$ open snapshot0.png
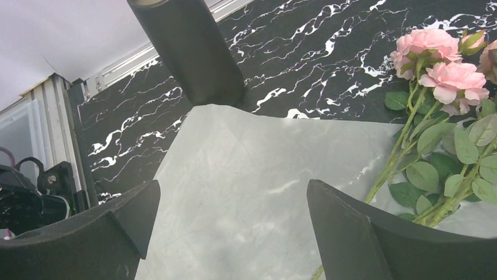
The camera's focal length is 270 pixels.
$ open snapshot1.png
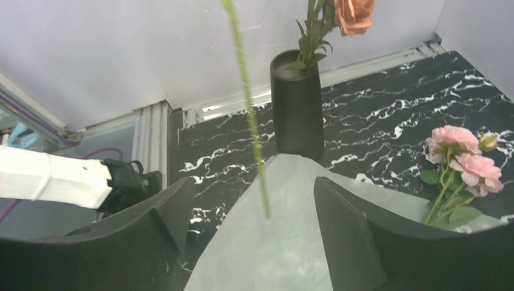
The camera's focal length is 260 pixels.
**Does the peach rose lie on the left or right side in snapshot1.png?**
right

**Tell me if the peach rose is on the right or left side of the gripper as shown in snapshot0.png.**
right

